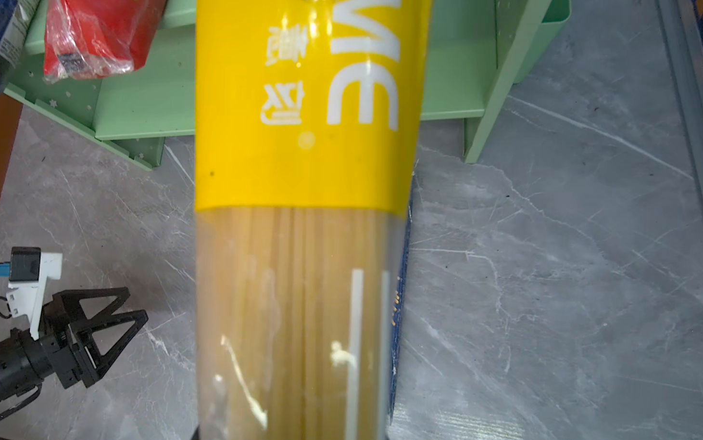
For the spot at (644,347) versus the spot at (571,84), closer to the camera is the spot at (644,347).
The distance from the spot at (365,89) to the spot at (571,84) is 19.1 inches.
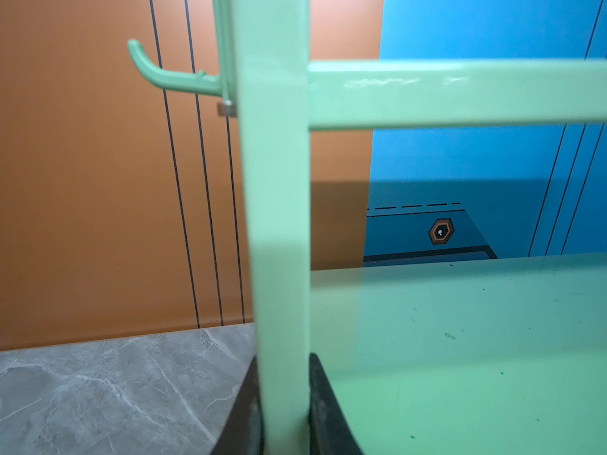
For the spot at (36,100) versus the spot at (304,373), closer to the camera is the spot at (304,373).
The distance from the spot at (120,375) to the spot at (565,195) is 29.1 inches.
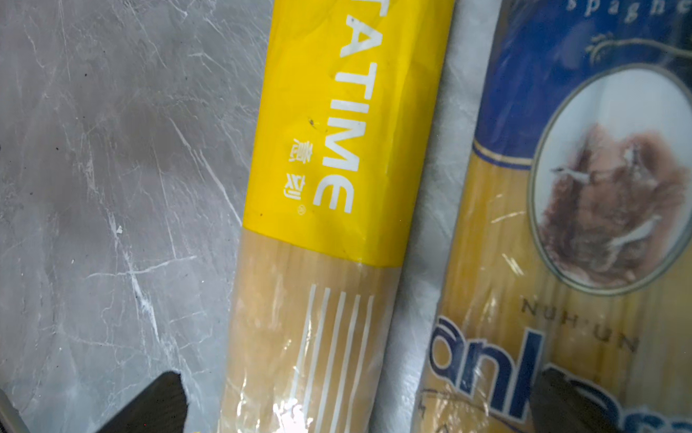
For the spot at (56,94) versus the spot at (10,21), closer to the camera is the spot at (56,94).
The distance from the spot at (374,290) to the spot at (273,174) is 2.3 inches.
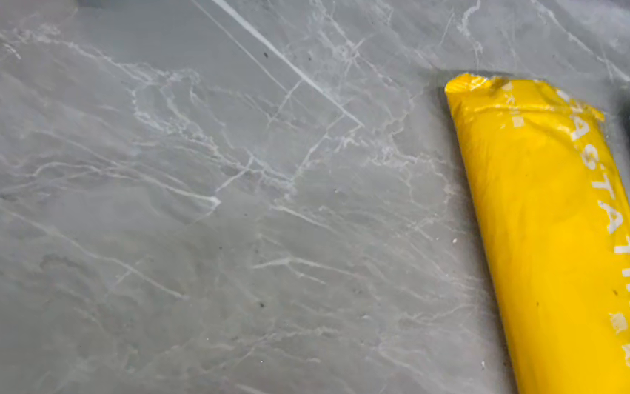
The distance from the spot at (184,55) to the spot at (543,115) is 6.1 inches.
